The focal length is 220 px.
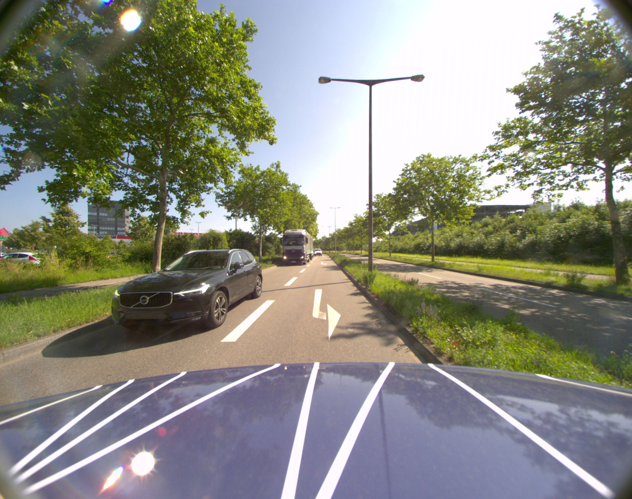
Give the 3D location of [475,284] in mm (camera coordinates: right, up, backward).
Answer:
(7657, -1588, -10772)

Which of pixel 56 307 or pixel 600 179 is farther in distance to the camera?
pixel 600 179

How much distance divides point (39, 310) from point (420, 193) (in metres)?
24.1

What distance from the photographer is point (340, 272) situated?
52.0 feet

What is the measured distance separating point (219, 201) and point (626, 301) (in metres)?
25.0

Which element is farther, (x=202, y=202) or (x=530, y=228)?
(x=530, y=228)

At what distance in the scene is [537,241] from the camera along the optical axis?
75.1 ft

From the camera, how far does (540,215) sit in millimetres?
27598

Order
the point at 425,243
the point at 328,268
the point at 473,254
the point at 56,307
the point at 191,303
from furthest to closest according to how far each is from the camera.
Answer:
the point at 425,243 → the point at 473,254 → the point at 328,268 → the point at 56,307 → the point at 191,303

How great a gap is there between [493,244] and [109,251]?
1579 inches

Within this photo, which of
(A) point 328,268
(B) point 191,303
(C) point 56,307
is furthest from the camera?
(A) point 328,268

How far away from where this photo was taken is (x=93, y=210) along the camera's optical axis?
28.5 ft

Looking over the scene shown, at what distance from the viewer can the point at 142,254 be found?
56.8 ft

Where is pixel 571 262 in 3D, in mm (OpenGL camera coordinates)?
(21724, -871, -18975)

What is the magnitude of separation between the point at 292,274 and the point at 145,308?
1188cm

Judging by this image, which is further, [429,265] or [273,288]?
[429,265]

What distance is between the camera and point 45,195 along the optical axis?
7.27 m

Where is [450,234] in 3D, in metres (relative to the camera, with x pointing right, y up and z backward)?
(26.07, 3.50, -43.25)

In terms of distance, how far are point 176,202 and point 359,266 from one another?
11.1m

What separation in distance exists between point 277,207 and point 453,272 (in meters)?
17.7

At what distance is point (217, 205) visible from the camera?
21.9m

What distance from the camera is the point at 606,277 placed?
8789 mm

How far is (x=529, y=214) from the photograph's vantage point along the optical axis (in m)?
30.5
